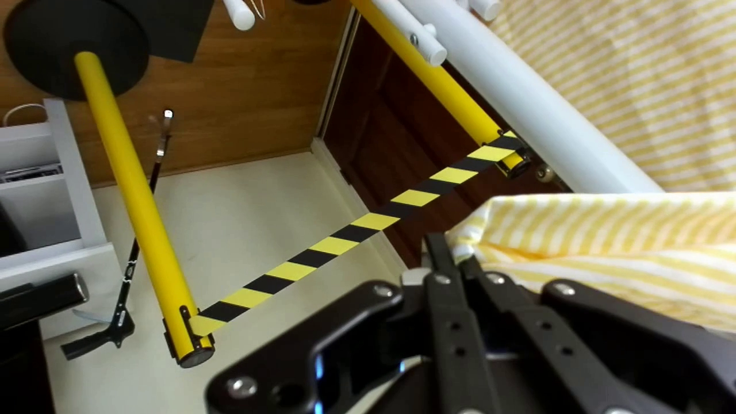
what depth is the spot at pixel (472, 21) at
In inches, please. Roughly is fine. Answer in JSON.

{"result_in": 13}

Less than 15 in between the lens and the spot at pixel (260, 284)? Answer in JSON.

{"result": false}

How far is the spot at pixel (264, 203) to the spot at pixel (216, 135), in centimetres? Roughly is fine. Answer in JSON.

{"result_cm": 36}

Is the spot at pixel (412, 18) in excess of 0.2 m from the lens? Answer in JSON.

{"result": true}

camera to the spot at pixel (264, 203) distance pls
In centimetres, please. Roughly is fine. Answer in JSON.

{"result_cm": 196}

